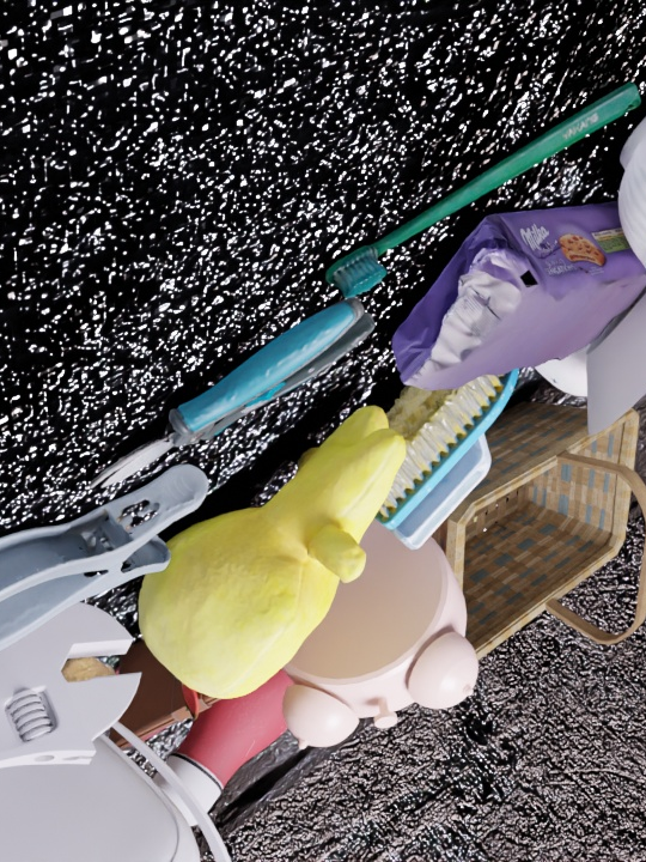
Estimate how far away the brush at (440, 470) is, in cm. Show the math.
Opposite edges: (466, 383), (414, 549)
Physical span across the view ≈ 11.1 cm
Span in pixels = √((466 - 414)² + (549 - 383)²) = 174 px
Focal length ≈ 1100 px
Distance = focal length · physical span / span in pixels = 1100 · 11.1 / 174 = 70.2 cm
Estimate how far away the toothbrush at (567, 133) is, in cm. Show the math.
Opposite edges: (335, 286), (641, 97)
Physical span across the view ≈ 17.1 cm
Span in pixels = √((641 - 335)² + (286 - 97)²) = 360 px
Distance = focal length · physical span / span in pixels = 1100 · 17.1 / 360 = 52.2 cm
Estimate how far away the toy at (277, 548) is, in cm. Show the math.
Opposite edges: (143, 640), (406, 442)
Physical span across the view ≈ 18.9 cm
Span in pixels = √((406 - 143)² + (640 - 442)²) = 329 px
Distance = focal length · physical span / span in pixels = 1100 · 18.9 / 329 = 63.2 cm
